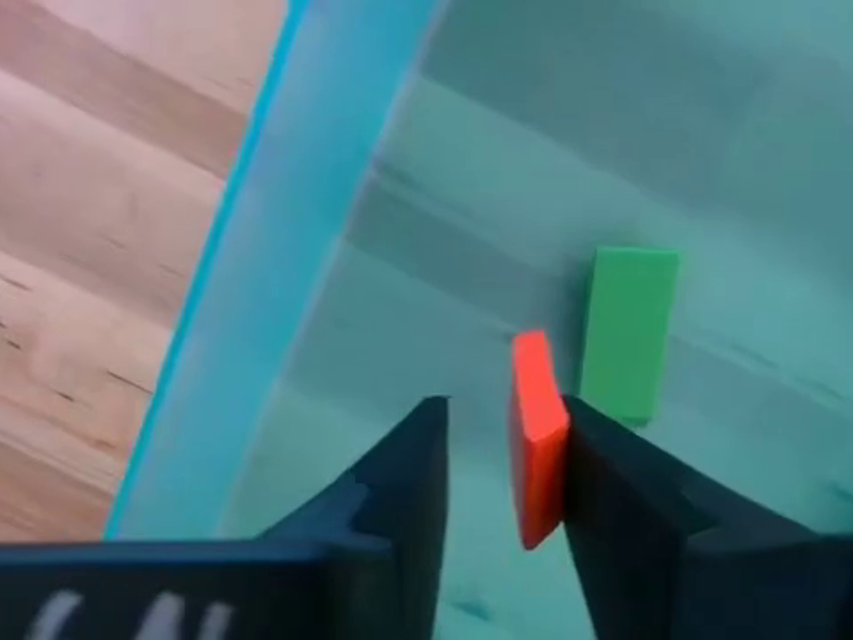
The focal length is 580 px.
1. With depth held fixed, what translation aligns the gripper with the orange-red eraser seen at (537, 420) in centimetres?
right 0.3, up 0.8
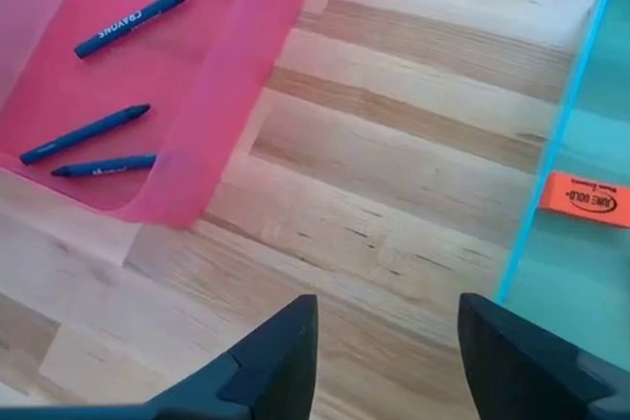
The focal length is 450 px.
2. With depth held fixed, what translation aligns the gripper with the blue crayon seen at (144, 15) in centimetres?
left 14.7, up 8.9
